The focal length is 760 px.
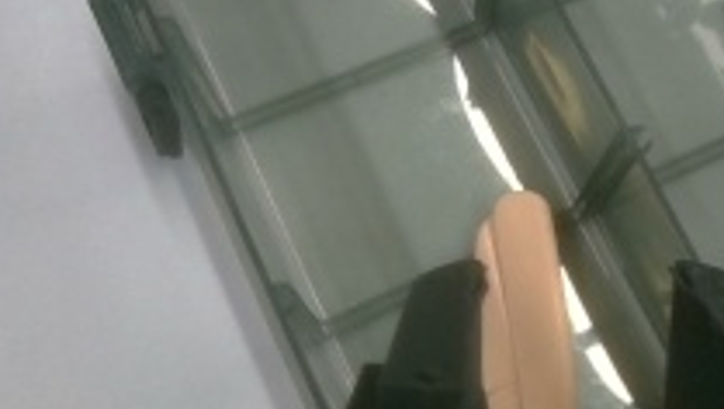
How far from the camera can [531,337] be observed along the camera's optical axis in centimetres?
14.2

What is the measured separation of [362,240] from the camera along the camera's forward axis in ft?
0.530

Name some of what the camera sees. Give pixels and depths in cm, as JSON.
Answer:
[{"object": "stick", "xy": [531, 389], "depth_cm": 13.9}]

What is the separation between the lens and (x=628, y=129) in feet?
0.401

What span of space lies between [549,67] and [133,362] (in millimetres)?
102

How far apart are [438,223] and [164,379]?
63 millimetres

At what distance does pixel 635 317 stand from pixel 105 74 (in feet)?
0.412

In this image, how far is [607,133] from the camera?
131 millimetres

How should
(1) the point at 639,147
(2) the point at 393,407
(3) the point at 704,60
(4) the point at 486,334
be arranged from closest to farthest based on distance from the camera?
(2) the point at 393,407 < (1) the point at 639,147 < (4) the point at 486,334 < (3) the point at 704,60

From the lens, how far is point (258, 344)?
0.520 feet

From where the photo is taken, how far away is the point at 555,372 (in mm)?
139

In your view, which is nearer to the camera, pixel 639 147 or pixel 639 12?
pixel 639 147

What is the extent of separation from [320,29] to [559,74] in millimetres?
58

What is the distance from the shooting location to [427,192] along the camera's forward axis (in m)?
0.163

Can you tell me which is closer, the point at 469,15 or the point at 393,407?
the point at 393,407

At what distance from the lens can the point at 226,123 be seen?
172 mm

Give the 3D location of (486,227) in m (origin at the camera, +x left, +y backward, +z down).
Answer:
(-0.026, -0.153, 0.005)

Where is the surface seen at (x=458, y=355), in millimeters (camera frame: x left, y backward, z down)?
(-10, -77, 16)
